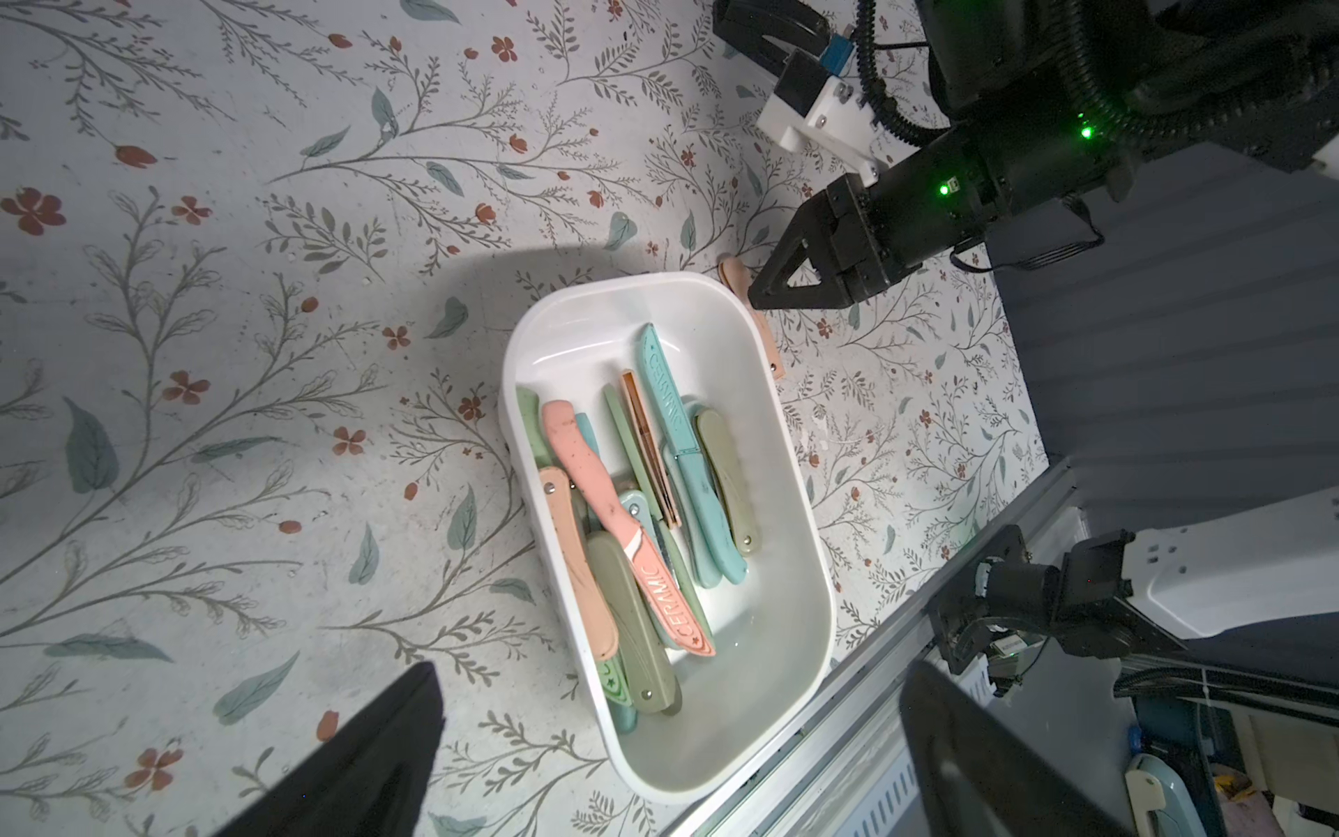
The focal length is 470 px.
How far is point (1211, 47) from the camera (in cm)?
18.4
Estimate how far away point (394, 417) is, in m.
0.240
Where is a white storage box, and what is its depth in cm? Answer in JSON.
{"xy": [569, 350], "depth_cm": 29.1}
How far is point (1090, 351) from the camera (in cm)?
61.2
